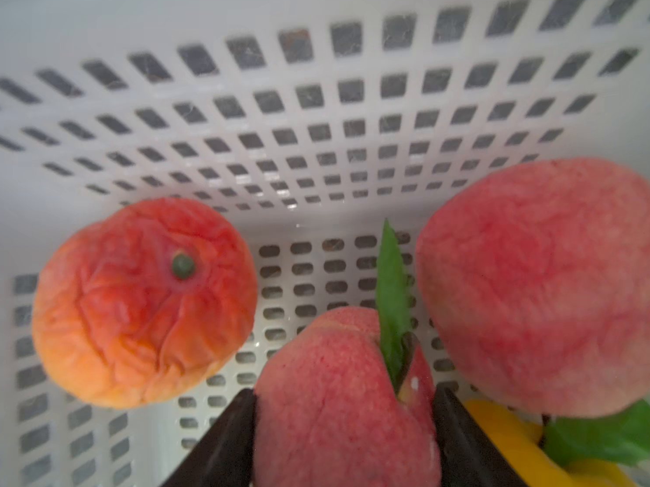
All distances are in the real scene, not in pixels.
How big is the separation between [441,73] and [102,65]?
71 millimetres

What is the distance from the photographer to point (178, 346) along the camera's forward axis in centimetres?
8.8

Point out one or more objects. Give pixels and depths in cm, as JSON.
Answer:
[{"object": "pink peach", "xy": [342, 421], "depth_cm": 6.6}]

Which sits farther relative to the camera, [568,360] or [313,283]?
[313,283]

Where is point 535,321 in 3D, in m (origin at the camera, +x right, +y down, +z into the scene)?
(0.051, 0.018, 0.068)

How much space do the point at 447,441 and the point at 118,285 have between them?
3.63 inches

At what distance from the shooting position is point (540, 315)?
6.7 centimetres

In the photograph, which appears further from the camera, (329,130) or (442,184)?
(442,184)

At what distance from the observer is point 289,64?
6.2cm

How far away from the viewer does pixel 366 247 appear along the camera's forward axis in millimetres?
142

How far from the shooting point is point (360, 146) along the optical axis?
9.1 cm

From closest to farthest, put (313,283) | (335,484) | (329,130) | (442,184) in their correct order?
(335,484) < (329,130) < (442,184) < (313,283)

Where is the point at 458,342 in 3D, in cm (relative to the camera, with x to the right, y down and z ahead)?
(4.0, 2.7, 8.5)

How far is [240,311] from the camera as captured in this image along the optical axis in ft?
0.337

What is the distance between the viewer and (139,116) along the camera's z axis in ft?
0.250

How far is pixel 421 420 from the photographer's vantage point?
0.070m

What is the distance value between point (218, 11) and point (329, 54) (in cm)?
2.1
